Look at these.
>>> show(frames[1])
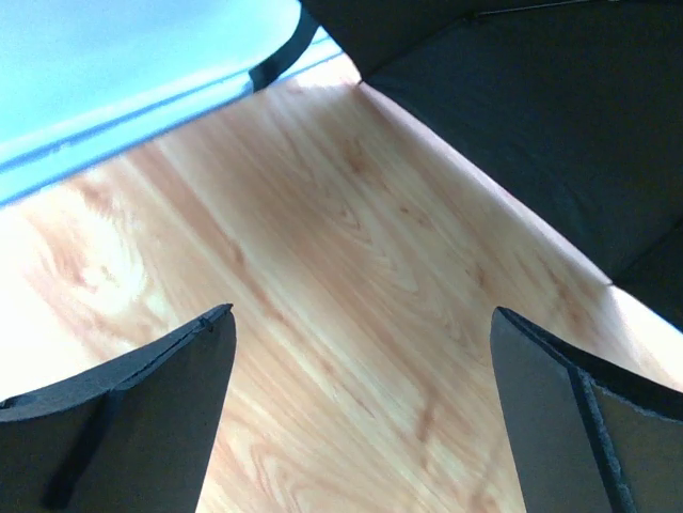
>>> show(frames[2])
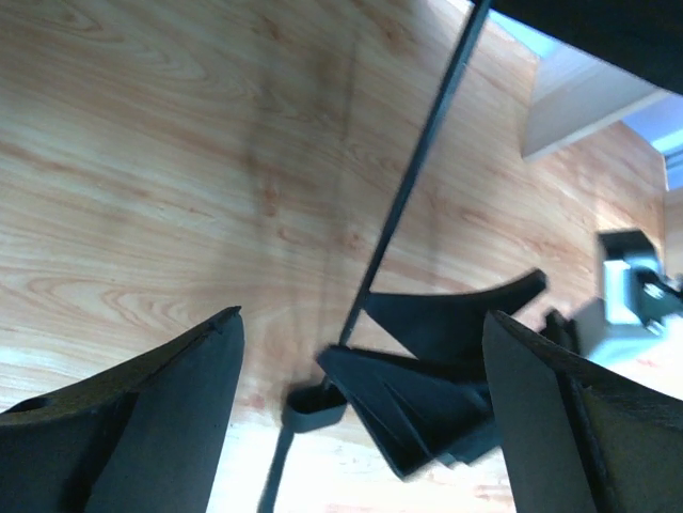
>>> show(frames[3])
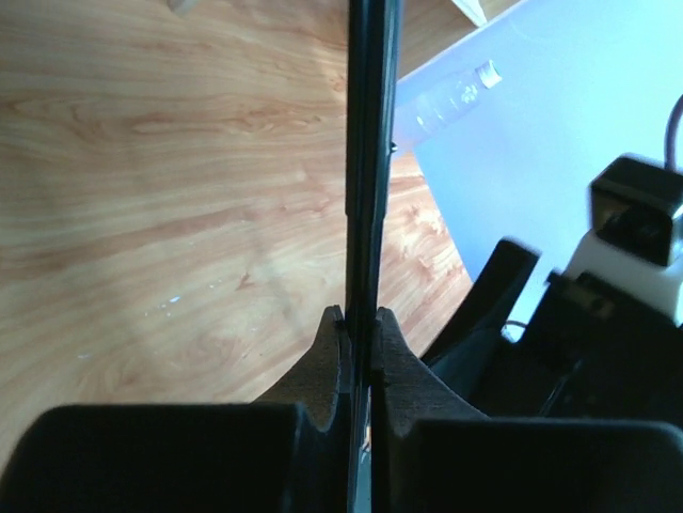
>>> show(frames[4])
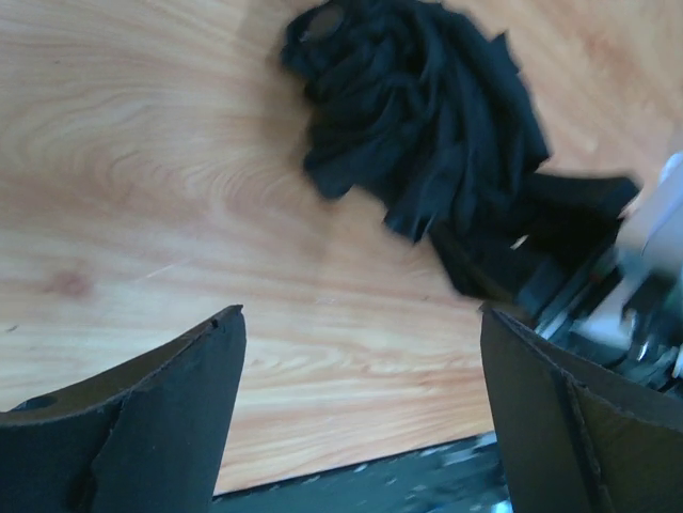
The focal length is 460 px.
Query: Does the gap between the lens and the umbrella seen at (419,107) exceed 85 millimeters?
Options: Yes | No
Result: Yes
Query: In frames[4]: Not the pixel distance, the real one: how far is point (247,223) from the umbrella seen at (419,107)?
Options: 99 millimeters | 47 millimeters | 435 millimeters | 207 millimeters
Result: 99 millimeters
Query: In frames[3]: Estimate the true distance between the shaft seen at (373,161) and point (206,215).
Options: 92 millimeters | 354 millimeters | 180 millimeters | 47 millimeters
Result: 354 millimeters
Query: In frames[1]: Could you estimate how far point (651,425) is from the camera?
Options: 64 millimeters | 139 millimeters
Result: 64 millimeters
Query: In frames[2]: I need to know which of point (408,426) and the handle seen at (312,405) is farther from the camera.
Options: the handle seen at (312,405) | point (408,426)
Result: the handle seen at (312,405)
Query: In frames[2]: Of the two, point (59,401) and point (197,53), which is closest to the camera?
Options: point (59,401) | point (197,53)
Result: point (59,401)
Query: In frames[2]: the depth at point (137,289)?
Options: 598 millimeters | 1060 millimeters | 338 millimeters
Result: 338 millimeters
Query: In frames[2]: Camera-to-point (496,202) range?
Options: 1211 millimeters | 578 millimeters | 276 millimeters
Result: 578 millimeters
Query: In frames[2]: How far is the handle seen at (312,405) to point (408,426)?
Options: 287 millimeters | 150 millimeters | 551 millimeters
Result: 150 millimeters
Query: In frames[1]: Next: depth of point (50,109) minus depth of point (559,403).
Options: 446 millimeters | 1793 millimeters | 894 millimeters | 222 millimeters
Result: 222 millimeters
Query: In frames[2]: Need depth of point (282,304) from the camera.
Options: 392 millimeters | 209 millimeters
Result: 392 millimeters
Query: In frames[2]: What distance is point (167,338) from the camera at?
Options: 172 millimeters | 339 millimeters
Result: 339 millimeters
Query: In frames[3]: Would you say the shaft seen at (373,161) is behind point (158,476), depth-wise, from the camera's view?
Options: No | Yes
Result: Yes
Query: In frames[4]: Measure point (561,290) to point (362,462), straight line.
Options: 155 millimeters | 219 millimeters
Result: 219 millimeters
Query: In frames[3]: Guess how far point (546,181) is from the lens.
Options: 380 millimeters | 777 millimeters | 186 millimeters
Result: 777 millimeters
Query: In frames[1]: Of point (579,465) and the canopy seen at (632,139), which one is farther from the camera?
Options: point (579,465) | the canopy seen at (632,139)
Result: the canopy seen at (632,139)
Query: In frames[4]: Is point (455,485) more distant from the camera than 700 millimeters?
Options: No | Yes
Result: No
